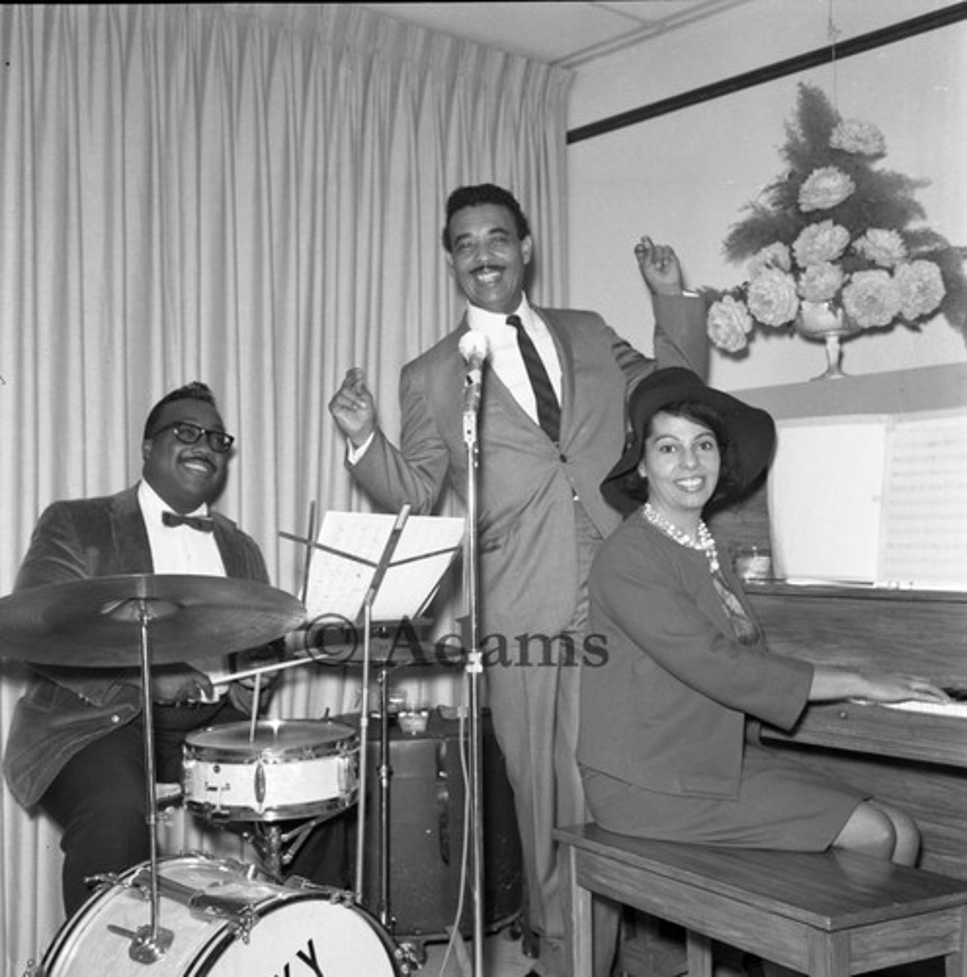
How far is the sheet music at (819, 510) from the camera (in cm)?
306.4
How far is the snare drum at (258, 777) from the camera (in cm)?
286.5
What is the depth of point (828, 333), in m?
3.555
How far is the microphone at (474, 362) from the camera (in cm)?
231.1
